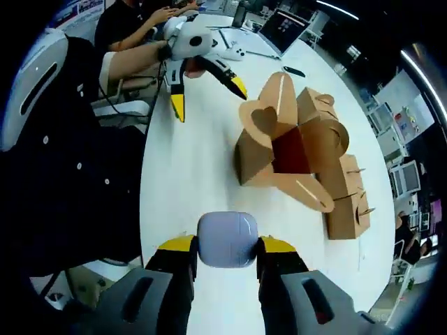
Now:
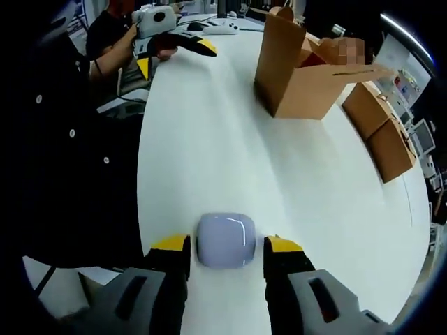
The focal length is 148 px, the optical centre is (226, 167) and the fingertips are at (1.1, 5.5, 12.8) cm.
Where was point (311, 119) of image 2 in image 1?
[273, 187]
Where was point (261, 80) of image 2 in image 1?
[241, 148]
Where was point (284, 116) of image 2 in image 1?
[250, 185]
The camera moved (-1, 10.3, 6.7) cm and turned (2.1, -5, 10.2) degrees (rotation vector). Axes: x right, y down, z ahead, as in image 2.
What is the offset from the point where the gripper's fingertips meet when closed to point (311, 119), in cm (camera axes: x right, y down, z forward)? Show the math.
Same point in image 1: (273, 187)
Lens distortion: too large to triangulate
Depth by eye ~ 19.7 cm
Right of the camera ~ 13.3 cm
Down from the camera ~ -7.6 cm
From the fingertips = (right, down, depth) - fingertips = (13.3, -7.6, 19.7) - (1.1, 5.5, 12.8) = (12.2, -13.1, 6.9) cm
Between the fingers? no
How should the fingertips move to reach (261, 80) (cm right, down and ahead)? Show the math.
Same point in image 1: (241, 148)
Lens distortion: too large to triangulate
Depth by eye ~ 19.4 cm
Right of the camera ~ 5.3 cm
Down from the camera ~ -13.4 cm
From the fingertips = (right, down, depth) - fingertips = (5.3, -13.4, 19.4) - (1.1, 5.5, 12.8) = (4.2, -18.9, 6.6) cm
Between the fingers? no
